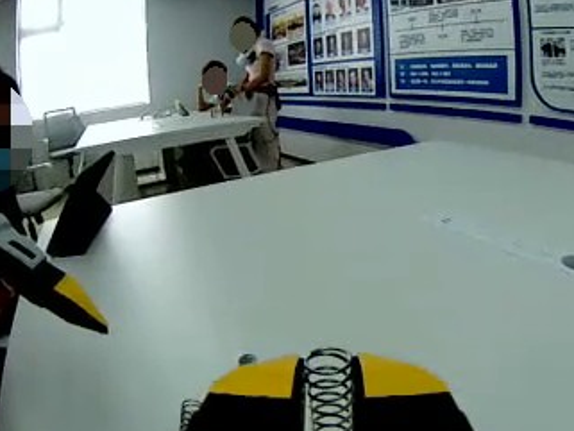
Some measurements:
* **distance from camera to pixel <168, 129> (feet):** 7.3
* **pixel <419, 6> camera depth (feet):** 7.6
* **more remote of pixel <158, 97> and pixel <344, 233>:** pixel <158, 97>
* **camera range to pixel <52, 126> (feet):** 11.8
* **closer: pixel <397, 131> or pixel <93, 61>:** pixel <397, 131>
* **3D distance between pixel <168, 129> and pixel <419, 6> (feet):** 6.4
